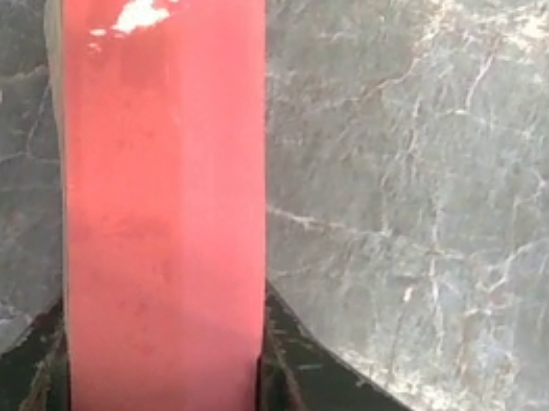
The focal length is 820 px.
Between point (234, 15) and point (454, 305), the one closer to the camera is point (234, 15).
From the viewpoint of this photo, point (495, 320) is 18.9 cm away.
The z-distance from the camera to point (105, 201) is 9.8 cm.
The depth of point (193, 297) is 10.1 cm.
